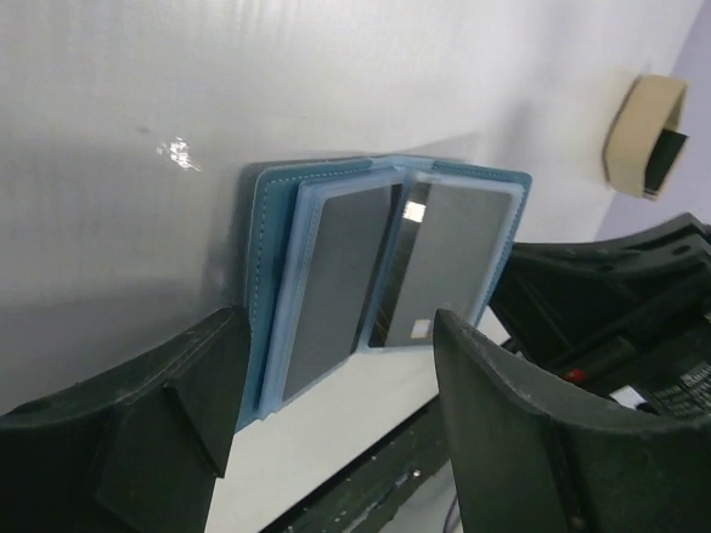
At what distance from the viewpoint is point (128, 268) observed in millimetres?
125

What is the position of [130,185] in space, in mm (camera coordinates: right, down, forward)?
(-55, -20, 115)

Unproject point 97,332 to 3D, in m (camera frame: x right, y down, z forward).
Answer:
(-0.069, 0.017, 0.125)

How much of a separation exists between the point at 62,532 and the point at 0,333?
65mm

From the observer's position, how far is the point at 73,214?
0.11 meters

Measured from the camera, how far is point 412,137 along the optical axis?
20.5 cm

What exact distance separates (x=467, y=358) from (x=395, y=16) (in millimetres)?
123

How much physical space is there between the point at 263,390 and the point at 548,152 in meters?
0.29

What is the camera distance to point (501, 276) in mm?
260

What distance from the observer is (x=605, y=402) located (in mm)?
76

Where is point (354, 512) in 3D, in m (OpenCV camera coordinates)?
(-0.001, 0.190, 0.364)

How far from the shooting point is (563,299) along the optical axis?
240 millimetres

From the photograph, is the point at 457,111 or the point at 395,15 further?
the point at 457,111

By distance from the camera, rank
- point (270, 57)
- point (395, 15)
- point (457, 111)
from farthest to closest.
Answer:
point (457, 111)
point (395, 15)
point (270, 57)

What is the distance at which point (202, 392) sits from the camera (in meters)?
0.10

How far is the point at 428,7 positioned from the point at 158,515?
0.583ft

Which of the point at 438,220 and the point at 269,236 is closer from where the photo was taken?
the point at 269,236

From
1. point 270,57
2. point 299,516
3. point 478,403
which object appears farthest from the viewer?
point 299,516

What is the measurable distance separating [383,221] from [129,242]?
0.10 meters

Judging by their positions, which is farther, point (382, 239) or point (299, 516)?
point (299, 516)

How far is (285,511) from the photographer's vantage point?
0.27 m

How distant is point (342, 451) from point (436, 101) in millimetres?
210

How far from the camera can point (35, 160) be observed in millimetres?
97
